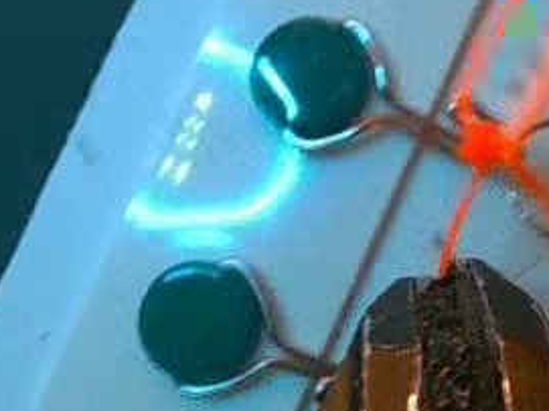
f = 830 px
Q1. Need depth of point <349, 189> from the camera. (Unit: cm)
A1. The range from the camera to point <349, 189> is 13.2 cm.

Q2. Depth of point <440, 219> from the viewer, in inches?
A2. Point <440, 219> sits 5.0 in from the camera.

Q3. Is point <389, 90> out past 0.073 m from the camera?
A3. yep

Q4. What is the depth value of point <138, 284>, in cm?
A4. Point <138, 284> sits 13.9 cm from the camera.

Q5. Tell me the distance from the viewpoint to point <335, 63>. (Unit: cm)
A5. Point <335, 63> is at a depth of 13.1 cm.

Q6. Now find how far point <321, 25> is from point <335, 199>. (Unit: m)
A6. From point <335, 199> to point <321, 25> it is 0.028 m.

